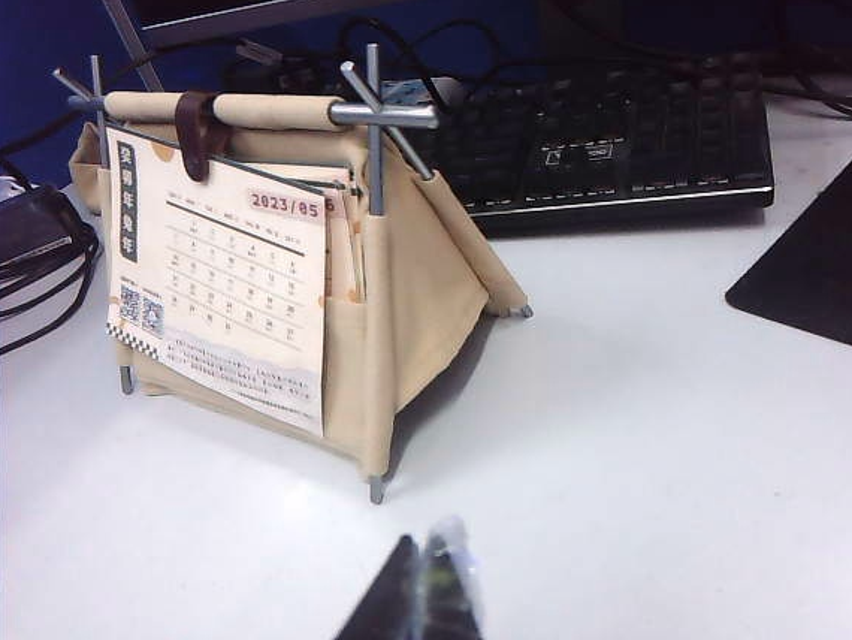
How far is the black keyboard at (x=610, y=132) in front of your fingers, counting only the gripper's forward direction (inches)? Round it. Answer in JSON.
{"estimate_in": 14}
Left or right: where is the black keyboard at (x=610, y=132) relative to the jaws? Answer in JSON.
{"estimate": "right"}
